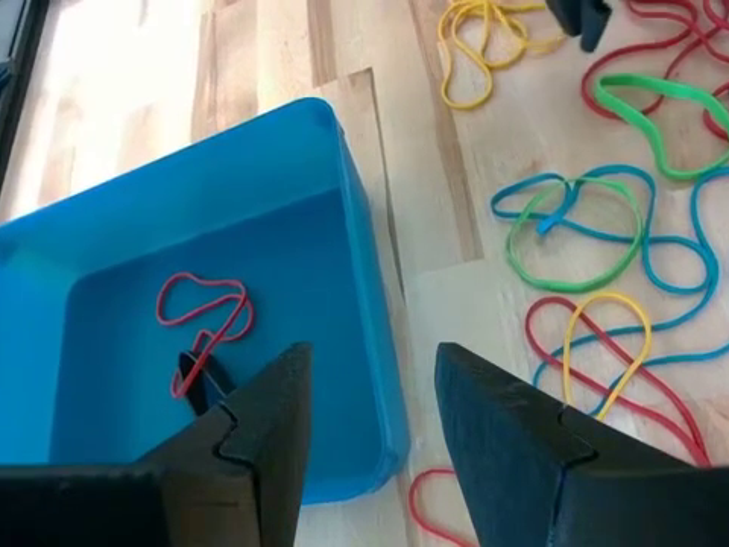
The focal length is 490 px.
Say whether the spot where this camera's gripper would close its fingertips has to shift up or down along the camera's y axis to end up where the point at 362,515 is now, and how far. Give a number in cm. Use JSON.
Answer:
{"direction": "down", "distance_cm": 9.2}

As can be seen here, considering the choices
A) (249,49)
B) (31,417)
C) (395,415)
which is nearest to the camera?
(395,415)

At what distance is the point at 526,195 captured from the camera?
258mm

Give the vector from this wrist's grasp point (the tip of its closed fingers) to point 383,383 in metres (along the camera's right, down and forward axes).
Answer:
(0.004, 0.021, 0.073)

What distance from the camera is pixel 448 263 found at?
0.849 feet

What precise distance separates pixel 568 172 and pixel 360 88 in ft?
0.47

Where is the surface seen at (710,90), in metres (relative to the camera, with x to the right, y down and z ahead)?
(0.166, -0.088, 0.247)

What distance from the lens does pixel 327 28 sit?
0.36 m

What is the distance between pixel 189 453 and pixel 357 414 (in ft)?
0.63

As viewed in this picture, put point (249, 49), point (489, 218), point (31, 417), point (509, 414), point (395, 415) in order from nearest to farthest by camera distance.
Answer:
point (509, 414) < point (395, 415) < point (489, 218) < point (31, 417) < point (249, 49)

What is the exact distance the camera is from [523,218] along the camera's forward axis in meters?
0.25

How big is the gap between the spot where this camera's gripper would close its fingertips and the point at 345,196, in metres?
0.12

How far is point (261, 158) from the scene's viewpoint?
273 millimetres

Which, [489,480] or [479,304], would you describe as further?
[479,304]

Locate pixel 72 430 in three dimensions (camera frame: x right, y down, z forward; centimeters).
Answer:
(-18.6, 10.0, 29.8)

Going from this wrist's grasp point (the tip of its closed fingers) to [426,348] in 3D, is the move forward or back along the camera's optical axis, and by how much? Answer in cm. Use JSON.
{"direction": "forward", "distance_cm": 13.6}

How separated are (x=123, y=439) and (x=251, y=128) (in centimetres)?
19.7

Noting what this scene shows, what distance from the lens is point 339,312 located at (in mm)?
268

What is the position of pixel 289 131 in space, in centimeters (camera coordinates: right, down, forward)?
(-4.0, -7.5, 25.7)

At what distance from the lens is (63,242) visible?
0.31 m

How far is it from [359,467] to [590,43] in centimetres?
23.0

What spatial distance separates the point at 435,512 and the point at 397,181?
0.571ft

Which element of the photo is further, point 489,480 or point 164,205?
point 164,205

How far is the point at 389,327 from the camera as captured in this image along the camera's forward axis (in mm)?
252

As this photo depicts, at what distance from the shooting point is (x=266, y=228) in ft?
1.00

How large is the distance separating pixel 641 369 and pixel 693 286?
4.3cm

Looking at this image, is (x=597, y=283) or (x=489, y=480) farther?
(x=597, y=283)
